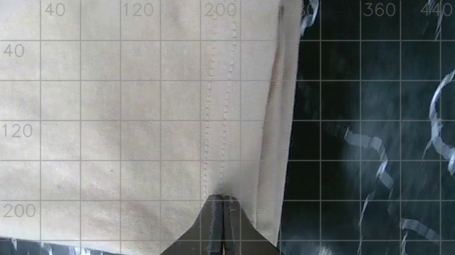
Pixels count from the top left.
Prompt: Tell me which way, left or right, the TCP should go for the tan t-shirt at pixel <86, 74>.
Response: left

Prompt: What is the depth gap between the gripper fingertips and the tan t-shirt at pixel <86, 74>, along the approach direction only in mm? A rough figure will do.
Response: approximately 35mm

